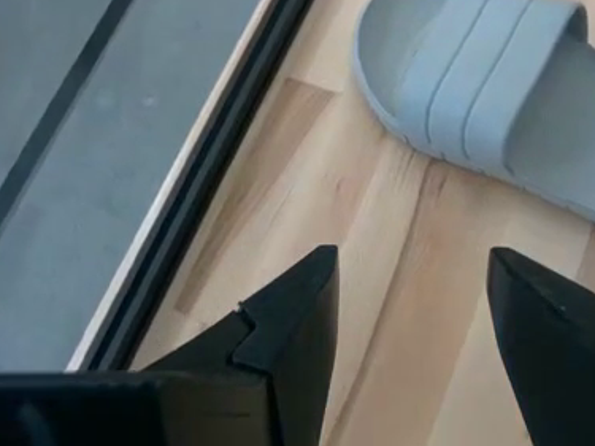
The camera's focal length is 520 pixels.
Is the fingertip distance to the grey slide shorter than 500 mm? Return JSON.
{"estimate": true}

